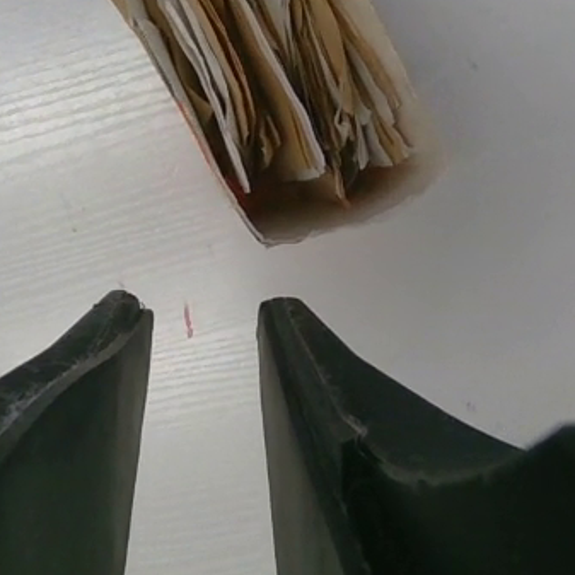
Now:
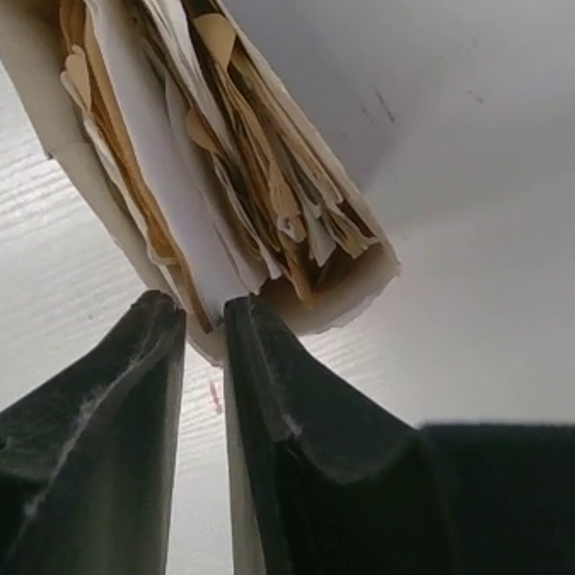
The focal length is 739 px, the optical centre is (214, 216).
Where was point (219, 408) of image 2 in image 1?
[190, 334]
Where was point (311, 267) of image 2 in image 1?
[351, 170]
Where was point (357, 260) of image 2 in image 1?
[392, 169]
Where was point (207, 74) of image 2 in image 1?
out of view
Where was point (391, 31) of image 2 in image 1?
out of view
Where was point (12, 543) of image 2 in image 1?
on the gripper
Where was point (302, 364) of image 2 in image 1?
on the gripper
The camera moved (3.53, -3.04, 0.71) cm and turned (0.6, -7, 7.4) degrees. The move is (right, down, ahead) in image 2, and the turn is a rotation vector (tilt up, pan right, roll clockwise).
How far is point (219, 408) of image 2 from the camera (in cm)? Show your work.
Same point in image 1: (190, 334)
Lens distortion: small
With the camera's turn undone = (190, 334) rotated by (-0.6, 7, -7.4) degrees = (296, 339)
Disparity in x = 296 − 219 = 77 px
Pixels from centre = 296 − 214 = 82 px
Depth = (focal length × move right − pixels from centre × move ahead) / disparity = (739 × 3.53 − 82 × 0.71) / 77 = (2608.67 − 58.22) / 77 = 2550.45 / 77 = 33.1 cm
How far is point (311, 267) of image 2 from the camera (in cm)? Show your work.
Same point in image 1: (351, 170)
Lens distortion: small
With the camera's turn undone = (351, 170) rotated by (-0.6, 7, -7.4) degrees = (440, 153)
Disparity in x = 440 − 311 = 129 px
Pixels from centre = 440 − 214 = 226 px
Depth = (focal length × move right − pixels from centre × move ahead) / disparity = (739 × 3.53 − 226 × 0.71) / 129 = (2608.67 − 160.46) / 129 = 2448.21 / 129 = 19.0 cm
